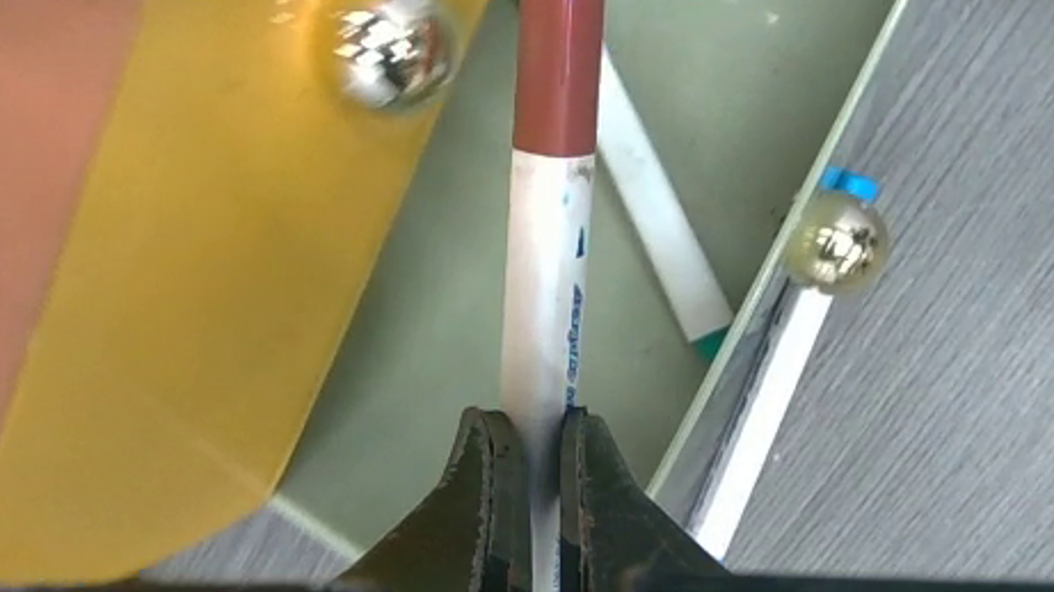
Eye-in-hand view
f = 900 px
**Question:** Estimate depth: the small chrome knob at [837, 250]. Answer in inches.
**Answer:** 7.4 inches

**Question:** the small chrome knob at [837, 250], width
Answer in inches.
**Answer:** 0.8 inches

